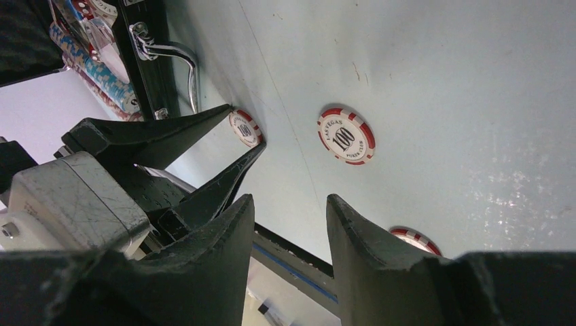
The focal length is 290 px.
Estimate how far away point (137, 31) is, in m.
0.21
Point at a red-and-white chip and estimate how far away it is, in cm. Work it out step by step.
Position in the image: (344, 132)
Opposite edges: (321, 114), (371, 158)
Apparent size = √((371 − 321)² + (158 − 114)²) = 67 px
True size ≈ 4.0 cm
Depth = focal length × true size / apparent size = 290 × 4.0 / 67 = 17.3 cm
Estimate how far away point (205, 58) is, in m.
0.23
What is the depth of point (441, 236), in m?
0.18
